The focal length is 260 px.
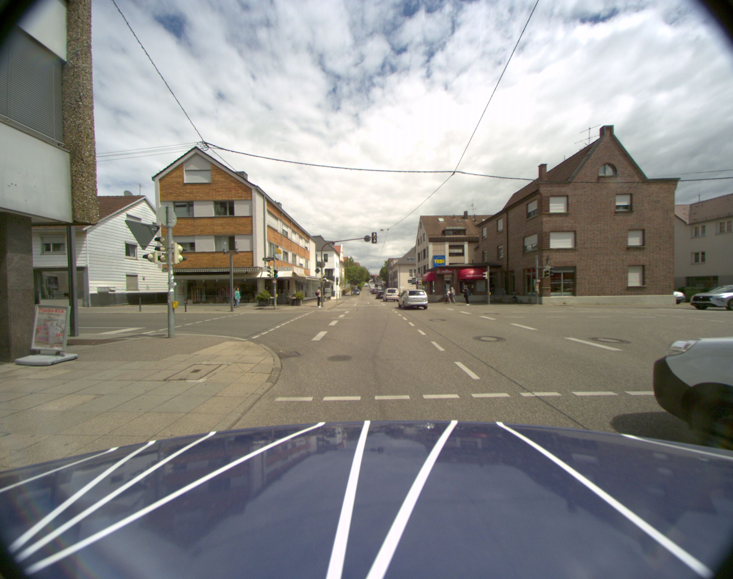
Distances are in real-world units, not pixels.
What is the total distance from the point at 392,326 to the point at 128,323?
12753 mm

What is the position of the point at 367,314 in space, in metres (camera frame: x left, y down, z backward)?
(0.03, 1.41, -16.27)

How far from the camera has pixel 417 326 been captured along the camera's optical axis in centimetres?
1084

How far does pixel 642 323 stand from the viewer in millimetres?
11153

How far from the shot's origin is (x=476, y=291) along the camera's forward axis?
2831 centimetres

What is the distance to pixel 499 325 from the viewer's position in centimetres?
1091

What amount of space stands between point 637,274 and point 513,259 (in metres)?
9.08

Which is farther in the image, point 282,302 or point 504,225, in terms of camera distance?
point 504,225

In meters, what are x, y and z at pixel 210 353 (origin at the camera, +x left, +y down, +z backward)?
(3.95, 1.54, -6.47)

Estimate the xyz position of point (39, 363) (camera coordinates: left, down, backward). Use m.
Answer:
(6.51, 1.40, -5.10)

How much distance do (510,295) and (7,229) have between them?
30427 millimetres

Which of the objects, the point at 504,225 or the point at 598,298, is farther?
the point at 504,225

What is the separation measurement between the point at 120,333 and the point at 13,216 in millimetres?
6232

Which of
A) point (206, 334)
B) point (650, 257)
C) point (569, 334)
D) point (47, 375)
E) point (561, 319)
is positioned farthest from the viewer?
point (650, 257)

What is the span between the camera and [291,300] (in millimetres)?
23745

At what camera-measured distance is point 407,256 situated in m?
66.9

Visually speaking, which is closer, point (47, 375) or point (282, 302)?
point (47, 375)

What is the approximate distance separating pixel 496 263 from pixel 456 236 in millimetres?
15859

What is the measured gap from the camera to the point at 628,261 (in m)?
21.1

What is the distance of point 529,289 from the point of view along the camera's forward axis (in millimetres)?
28165

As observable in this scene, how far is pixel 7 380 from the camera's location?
177 inches

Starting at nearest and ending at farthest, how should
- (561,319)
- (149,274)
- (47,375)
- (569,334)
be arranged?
1. (47,375)
2. (569,334)
3. (561,319)
4. (149,274)

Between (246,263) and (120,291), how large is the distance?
11.7 metres
